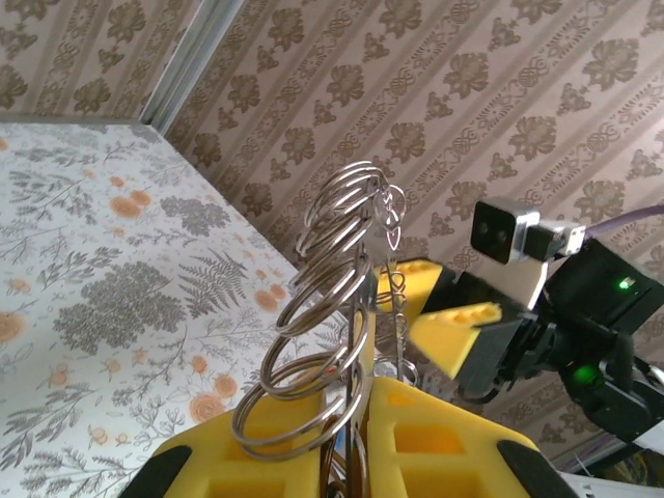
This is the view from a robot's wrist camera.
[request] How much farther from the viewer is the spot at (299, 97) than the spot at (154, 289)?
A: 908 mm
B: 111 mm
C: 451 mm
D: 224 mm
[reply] D
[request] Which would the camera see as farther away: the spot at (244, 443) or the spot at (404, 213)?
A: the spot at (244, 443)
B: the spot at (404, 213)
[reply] B
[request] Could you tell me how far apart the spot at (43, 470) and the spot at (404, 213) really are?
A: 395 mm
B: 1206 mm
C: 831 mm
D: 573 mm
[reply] D
